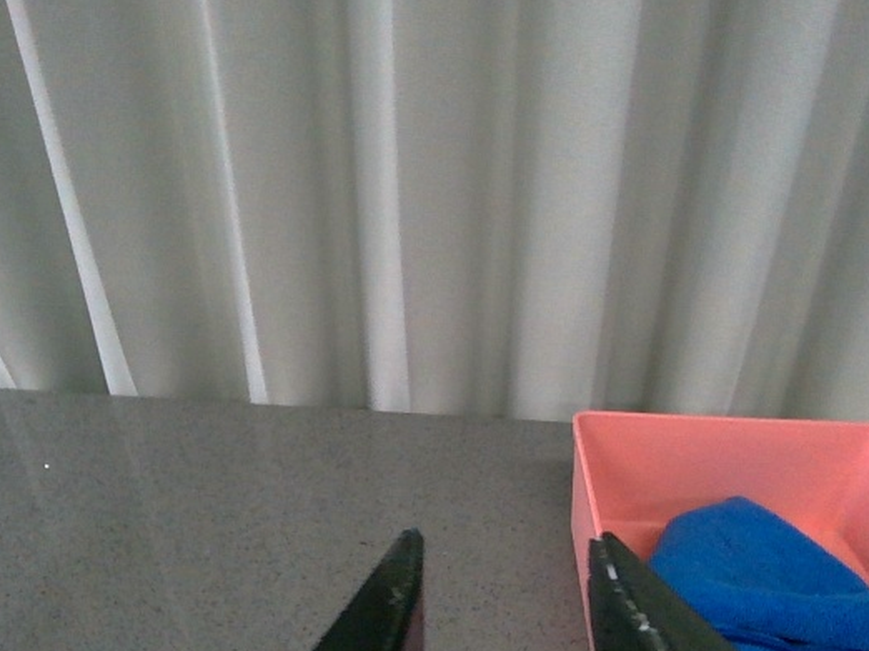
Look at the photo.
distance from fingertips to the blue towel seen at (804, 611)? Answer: 0.362 metres.
